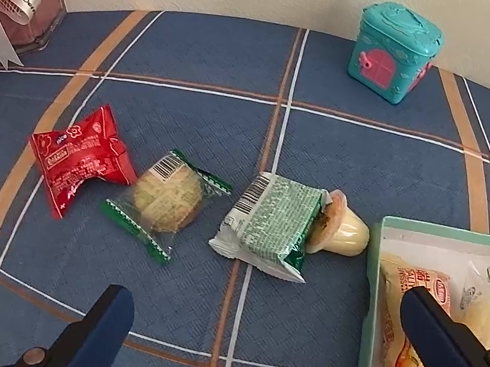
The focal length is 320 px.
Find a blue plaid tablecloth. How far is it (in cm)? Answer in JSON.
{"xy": [183, 361], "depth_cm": 18.5}
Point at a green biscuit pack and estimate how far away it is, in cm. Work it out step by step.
Position in the image: (274, 219)
Edges: (254, 267), (284, 177)
Span in pixels = √((284 − 254)² + (267 − 177)²) = 95 px
Real span ≈ 6.6 cm
Distance from the camera = focal length × real span / span in pixels = 320 × 6.6 / 95 = 22.2 cm
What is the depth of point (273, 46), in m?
0.343
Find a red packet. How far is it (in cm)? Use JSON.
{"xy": [81, 157], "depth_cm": 20.6}
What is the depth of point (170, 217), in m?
0.211
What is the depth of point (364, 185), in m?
0.258
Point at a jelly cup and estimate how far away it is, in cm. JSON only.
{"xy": [345, 232], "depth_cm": 21.1}
